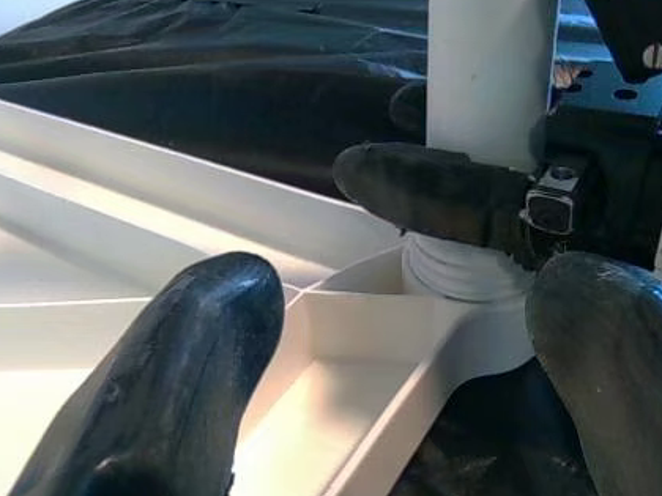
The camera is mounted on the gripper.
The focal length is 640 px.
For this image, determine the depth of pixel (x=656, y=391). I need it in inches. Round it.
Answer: 3 inches
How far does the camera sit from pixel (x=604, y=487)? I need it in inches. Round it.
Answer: 3 inches
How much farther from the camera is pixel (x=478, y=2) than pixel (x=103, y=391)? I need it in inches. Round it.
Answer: 5 inches
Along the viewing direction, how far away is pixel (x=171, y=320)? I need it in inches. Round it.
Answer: 3 inches
